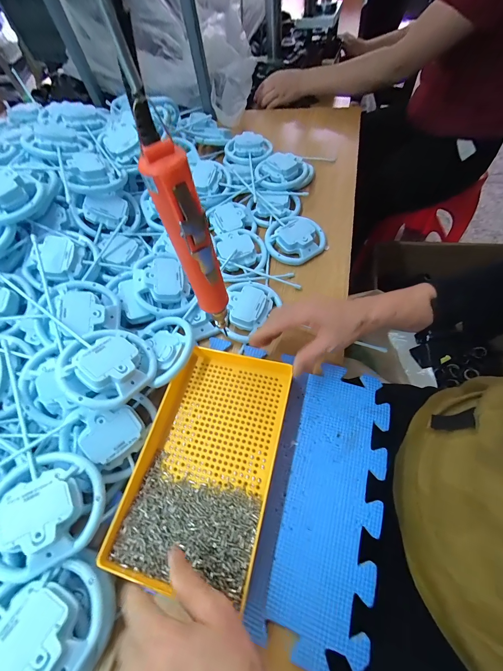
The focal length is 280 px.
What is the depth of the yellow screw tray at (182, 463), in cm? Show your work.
Endpoints: (218, 350), (164, 595)
Actual size ≈ 28.9 cm
Apparent size = √((218 − 164)² + (595 − 350)²) = 251 px
Distance from the camera = focal length × actual size ÷ apparent size = 280 × 28.9 ÷ 251 = 32.2 cm
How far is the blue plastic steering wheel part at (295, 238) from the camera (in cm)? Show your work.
Endpoints: (264, 240), (326, 240)
Actual size ≈ 10.6 cm
Apparent size = 326 − 264 = 62 px
Distance from the camera = focal length × actual size ÷ apparent size = 280 × 10.6 ÷ 62 = 47.9 cm
